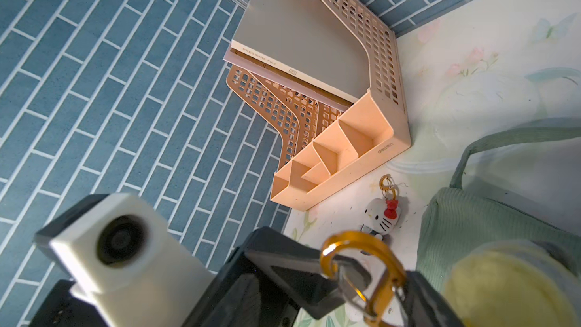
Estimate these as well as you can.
> Please find the distance between the peach file rack at (x=364, y=136) and the gripper's fingertips. Answer in a sentence.
Measured at the fingertips, my distance to the peach file rack at (x=364, y=136) is 40.9 cm.
